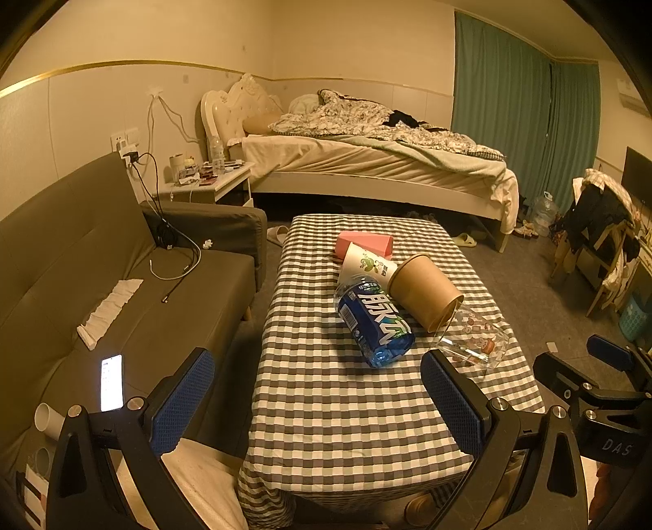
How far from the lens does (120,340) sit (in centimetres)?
51.7

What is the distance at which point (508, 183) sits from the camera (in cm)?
117.8

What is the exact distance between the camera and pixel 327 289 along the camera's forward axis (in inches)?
15.78

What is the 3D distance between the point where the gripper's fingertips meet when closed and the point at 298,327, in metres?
0.21

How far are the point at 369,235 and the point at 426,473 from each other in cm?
37.3

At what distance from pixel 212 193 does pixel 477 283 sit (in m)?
1.03

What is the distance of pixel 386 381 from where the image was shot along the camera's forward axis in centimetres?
27.5

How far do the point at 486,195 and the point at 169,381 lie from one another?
175.0 cm

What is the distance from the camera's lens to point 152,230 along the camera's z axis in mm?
855

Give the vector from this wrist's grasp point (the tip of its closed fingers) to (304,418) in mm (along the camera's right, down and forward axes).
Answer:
(-13, 114, 108)

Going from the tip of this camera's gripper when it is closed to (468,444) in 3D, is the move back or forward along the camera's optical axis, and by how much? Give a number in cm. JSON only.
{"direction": "back", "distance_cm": 7.2}

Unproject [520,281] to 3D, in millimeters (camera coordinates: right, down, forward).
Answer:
(1332, 11, 1234)

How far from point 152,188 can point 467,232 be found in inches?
79.10

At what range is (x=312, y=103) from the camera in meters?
1.62

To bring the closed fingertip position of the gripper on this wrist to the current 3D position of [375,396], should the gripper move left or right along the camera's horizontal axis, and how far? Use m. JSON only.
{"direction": "right", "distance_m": 0.068}

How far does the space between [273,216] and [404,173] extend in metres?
0.96

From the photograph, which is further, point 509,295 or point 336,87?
point 336,87

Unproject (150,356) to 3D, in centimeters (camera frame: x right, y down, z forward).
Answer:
(-40.9, 19.1, 50.0)

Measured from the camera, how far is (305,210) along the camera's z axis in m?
1.75

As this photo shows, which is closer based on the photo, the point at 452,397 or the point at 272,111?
the point at 452,397

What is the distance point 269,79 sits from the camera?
206.1 cm

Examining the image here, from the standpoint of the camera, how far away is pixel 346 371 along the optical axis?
0.29 meters

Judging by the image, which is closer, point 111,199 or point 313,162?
point 111,199

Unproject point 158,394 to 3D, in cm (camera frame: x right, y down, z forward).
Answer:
(-5.6, 4.1, 6.9)

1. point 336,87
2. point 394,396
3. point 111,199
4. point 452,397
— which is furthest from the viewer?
point 336,87

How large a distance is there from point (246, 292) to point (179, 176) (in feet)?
2.30

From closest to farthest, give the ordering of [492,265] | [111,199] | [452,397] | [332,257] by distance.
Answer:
[452,397]
[332,257]
[111,199]
[492,265]
